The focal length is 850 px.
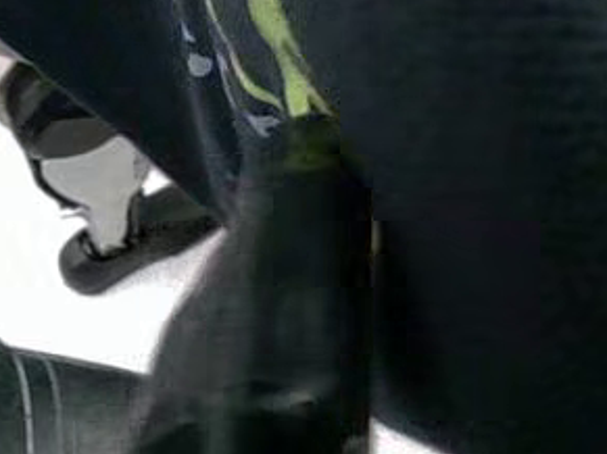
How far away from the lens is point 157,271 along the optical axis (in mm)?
899

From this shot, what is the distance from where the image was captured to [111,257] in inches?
33.87

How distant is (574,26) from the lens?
0.074 meters

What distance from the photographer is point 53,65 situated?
0.972 feet

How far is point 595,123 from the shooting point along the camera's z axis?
74 millimetres

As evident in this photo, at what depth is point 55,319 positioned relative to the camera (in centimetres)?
89.6
